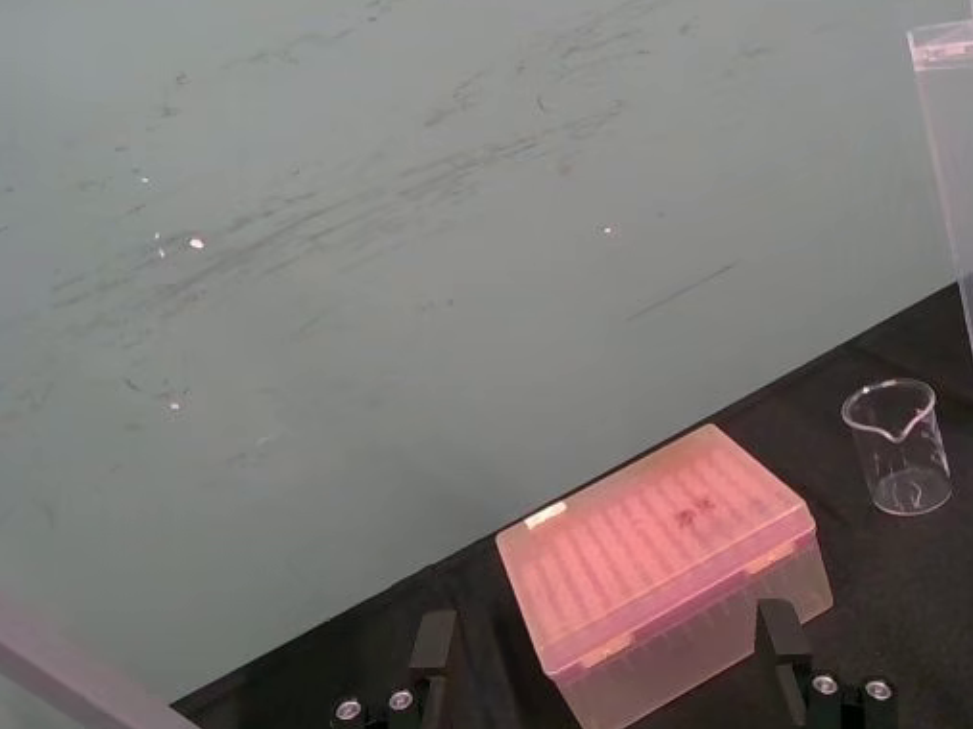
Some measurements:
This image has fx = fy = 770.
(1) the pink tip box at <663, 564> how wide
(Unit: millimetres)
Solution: 114 mm
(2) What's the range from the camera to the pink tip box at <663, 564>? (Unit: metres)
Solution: 0.293 m
